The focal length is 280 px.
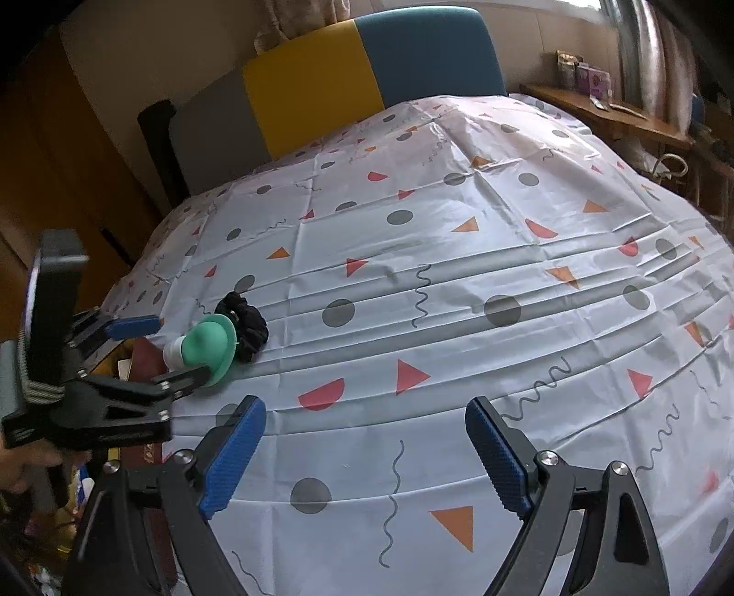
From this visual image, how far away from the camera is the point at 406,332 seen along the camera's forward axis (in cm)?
21.9

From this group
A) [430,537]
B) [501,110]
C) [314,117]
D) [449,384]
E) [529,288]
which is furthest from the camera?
[314,117]

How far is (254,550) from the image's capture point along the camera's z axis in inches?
5.50

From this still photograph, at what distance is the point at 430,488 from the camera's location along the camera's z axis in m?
0.147

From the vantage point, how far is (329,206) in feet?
1.249

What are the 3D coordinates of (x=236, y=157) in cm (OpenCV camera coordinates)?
(-42.0, -53.7, 74.5)

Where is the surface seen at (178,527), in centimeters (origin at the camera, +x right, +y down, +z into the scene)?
(-4.3, 4.8, 4.1)

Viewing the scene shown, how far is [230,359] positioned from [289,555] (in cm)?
17.2

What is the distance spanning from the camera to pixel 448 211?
0.293 m

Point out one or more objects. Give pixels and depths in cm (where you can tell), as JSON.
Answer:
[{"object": "scrunchie", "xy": [245, 321], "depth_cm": 24.7}, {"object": "toy", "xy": [209, 344], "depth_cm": 23.0}, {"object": "wooden shelf", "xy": [610, 114]}]

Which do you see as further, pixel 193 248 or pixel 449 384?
pixel 193 248

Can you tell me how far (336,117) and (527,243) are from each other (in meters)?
0.706

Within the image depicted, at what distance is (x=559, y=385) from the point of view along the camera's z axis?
6.17 inches

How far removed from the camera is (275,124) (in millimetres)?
674

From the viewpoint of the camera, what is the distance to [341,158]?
0.499 metres

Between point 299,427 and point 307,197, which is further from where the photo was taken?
point 307,197

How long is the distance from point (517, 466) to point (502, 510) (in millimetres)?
97

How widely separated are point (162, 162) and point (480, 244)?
4.009 ft
